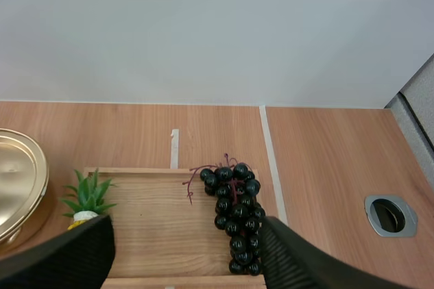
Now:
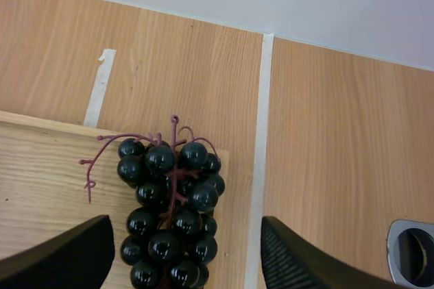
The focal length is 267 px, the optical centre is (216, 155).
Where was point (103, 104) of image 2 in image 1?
[179, 158]
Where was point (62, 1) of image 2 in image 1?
[144, 109]
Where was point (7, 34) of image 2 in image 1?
[120, 131]
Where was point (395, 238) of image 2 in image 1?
[370, 206]
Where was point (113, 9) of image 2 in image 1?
[172, 108]
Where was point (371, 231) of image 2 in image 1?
[353, 204]
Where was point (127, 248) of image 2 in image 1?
[219, 220]
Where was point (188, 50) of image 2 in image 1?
[218, 122]
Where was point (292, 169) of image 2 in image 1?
[295, 176]
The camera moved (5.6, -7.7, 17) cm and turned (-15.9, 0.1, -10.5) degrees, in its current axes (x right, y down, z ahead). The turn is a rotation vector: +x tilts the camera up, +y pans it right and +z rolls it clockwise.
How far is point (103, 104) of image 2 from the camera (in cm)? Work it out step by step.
In image 1: (179, 158)
Lens distortion: small
With the camera's turn undone = (179, 158) rotated by (15.9, -0.1, 10.5) degrees = (184, 75)
Shift in x = 184 - 103 = 81 px
Pixels from centre = 184 - 216 = -32 px
Depth = (focal length * move right - pixels from centre * move ahead) / shift = (267 * 5.6 - (-32) * 17) / 81 = (1495.2 - (-544)) / 81 = 2039.2 / 81 = 25.2 cm
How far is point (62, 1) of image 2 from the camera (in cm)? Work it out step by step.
In image 1: (144, 109)
Lens distortion: small
With the camera's turn undone = (144, 109) rotated by (15.9, -0.1, 10.5) degrees = (154, 13)
Shift in x = 154 - 62 = 92 px
Pixels from centre = 154 - 216 = -62 px
Depth = (focal length * move right - pixels from centre * move ahead) / shift = (267 * 5.6 - (-62) * 17) / 92 = (1495.2 - (-1054)) / 92 = 2549.2 / 92 = 27.7 cm
